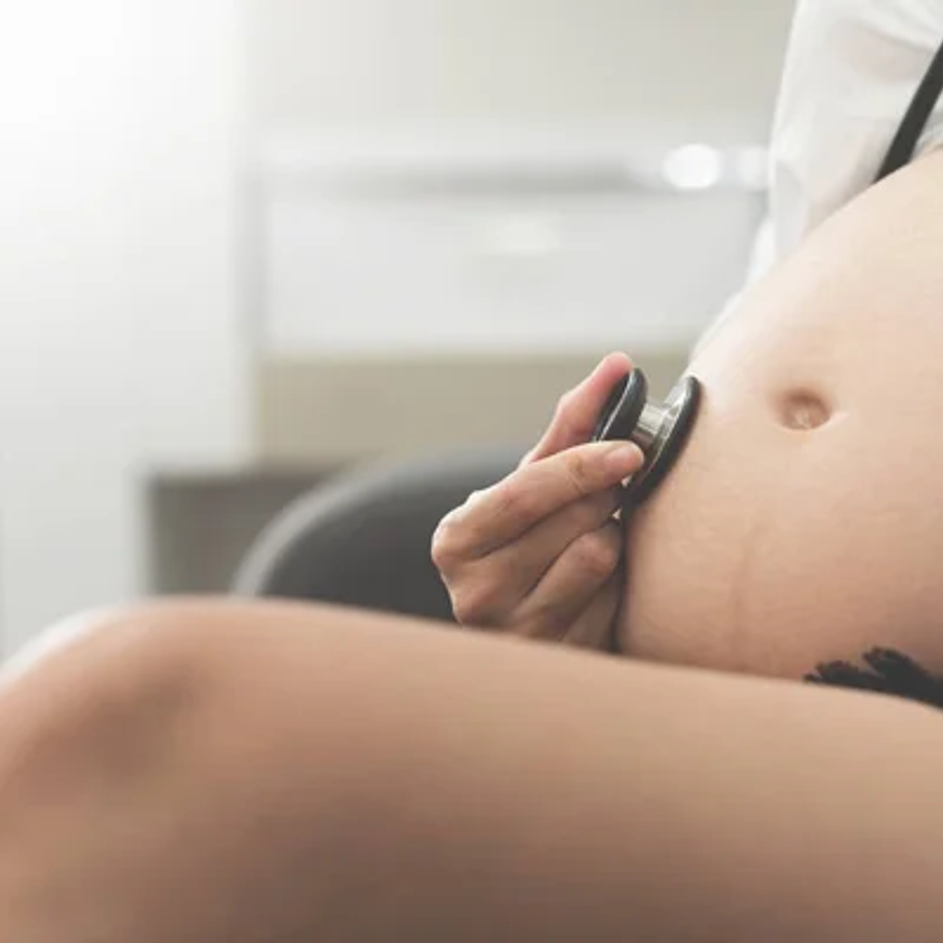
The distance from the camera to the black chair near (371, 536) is 1195 millimeters.
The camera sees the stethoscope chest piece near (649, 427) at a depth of 849 millimeters.
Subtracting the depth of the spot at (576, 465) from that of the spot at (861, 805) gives -180 millimeters.
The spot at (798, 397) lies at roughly 844 millimeters from the camera.
